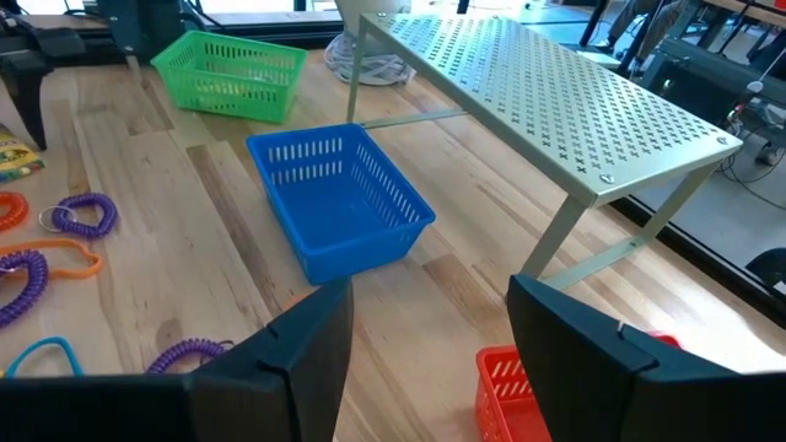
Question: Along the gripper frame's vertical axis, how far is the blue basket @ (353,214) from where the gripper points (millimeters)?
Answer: down by 75 millimeters

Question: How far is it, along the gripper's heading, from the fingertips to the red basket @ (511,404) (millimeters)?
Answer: 117 millimeters

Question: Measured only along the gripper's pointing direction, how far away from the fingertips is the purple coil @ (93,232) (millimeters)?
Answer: 194 millimeters

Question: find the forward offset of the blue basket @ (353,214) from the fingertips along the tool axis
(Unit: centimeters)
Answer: 26.9 centimeters

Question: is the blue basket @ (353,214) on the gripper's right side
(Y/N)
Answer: N

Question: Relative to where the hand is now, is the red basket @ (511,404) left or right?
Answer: right

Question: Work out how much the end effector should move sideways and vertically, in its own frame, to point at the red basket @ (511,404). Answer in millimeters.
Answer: right by 65 millimeters / down by 161 millimeters

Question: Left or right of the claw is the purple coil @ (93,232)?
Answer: left

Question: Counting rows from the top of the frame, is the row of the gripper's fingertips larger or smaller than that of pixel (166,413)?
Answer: smaller

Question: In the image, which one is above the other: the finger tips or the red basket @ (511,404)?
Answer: the finger tips

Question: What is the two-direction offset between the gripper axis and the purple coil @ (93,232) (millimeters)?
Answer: left by 256 millimeters / down by 64 millimeters

